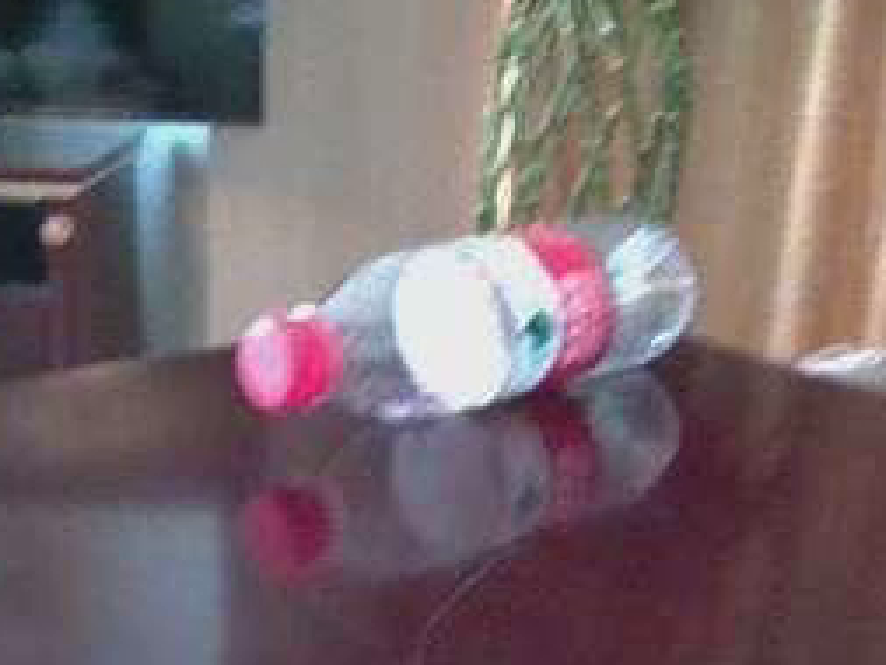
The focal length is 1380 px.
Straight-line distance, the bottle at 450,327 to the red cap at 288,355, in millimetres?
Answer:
Around 73 millimetres.
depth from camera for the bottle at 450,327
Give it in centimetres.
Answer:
Around 50.3 centimetres.
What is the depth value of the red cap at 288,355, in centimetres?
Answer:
Around 45.5 centimetres.
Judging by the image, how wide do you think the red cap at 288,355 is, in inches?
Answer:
Around 1.4 inches.
